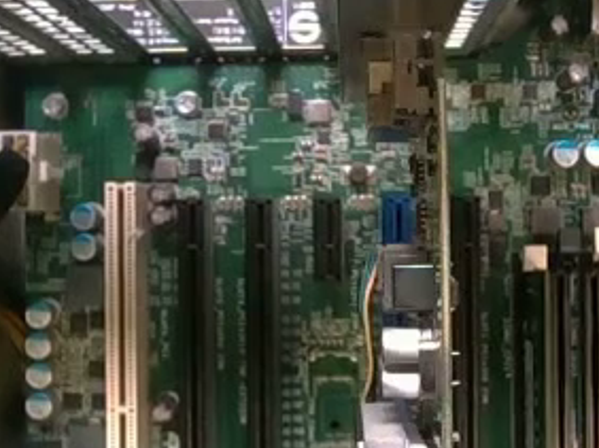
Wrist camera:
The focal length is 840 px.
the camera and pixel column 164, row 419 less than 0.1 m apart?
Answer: nope
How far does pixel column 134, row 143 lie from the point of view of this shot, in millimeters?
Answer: 264 mm
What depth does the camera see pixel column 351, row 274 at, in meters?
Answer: 0.258 m
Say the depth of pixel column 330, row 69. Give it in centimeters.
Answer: 26.0 cm
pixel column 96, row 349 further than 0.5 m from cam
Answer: nope
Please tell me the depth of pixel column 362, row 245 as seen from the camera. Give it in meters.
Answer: 0.257 m
